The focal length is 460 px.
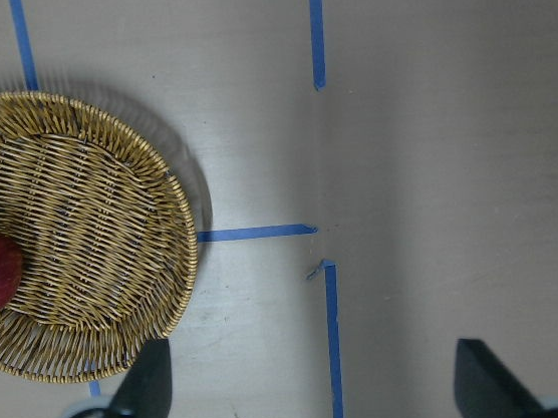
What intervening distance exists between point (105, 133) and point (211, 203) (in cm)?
10.4

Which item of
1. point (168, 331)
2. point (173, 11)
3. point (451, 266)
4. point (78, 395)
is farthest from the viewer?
point (78, 395)

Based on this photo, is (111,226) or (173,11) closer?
(173,11)

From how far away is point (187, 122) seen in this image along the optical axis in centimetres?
38.5

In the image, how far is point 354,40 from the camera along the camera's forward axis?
371mm

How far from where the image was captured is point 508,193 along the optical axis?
40.7 centimetres

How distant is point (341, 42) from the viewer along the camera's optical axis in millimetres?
371

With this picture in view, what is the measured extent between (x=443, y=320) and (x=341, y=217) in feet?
0.458

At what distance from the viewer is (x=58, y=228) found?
402mm

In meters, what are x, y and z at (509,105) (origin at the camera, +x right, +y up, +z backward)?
(0.190, 0.086, -0.387)

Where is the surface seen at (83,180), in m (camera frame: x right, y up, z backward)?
(-0.166, 0.024, -0.390)

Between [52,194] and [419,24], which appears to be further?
[52,194]

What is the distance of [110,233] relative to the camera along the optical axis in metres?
0.405

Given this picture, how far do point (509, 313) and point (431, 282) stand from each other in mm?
81

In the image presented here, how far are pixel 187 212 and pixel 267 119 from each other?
0.333 feet

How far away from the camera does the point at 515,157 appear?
399 mm

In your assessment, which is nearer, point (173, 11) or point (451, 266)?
point (173, 11)

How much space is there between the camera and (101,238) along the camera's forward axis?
404 mm

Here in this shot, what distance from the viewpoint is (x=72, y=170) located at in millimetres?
388

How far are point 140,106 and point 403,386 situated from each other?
35.6cm

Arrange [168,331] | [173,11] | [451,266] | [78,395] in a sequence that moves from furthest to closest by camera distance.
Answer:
[78,395]
[451,266]
[168,331]
[173,11]

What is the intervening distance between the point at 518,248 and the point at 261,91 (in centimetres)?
26.6

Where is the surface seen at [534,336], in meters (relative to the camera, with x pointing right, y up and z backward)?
(0.239, -0.119, -0.443)
